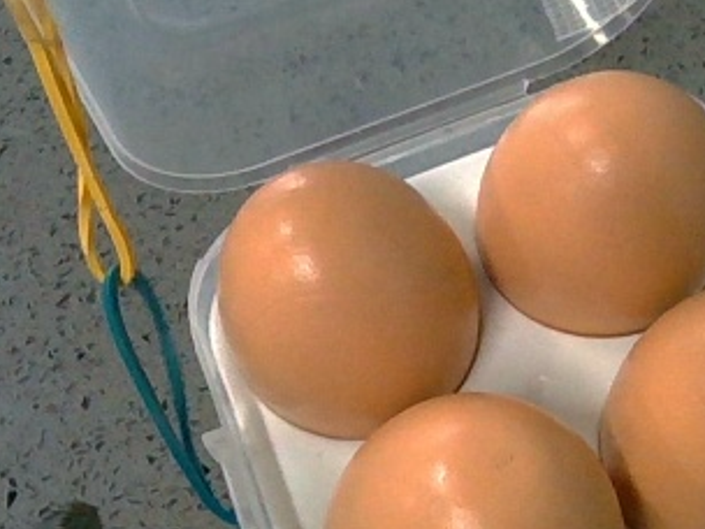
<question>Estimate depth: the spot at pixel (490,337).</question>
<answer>6 inches</answer>
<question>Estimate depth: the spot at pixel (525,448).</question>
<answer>5 inches</answer>
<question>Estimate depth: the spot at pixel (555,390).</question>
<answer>6 inches</answer>
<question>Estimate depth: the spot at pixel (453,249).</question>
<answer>6 inches</answer>
